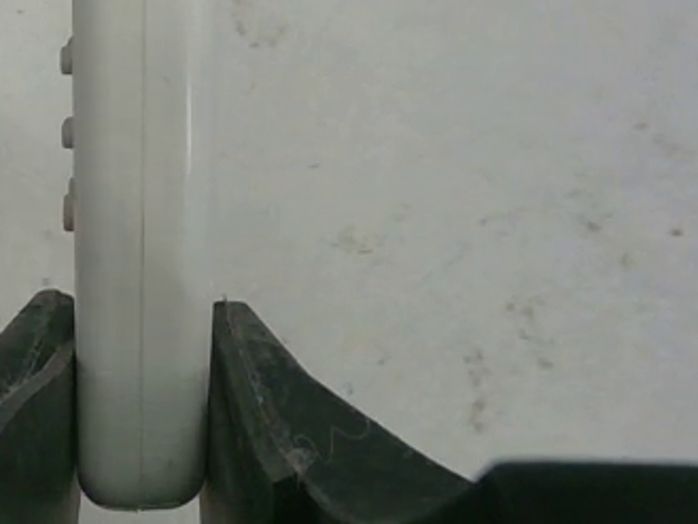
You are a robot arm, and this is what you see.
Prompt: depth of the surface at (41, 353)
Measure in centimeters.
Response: 10.8 cm

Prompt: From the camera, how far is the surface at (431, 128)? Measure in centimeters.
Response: 36.0 cm

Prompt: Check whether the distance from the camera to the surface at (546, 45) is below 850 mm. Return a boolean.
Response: true

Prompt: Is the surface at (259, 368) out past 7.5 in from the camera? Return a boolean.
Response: false

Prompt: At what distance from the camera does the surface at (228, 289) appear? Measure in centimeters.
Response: 31.2 cm

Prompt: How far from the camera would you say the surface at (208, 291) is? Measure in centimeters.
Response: 10.8 cm

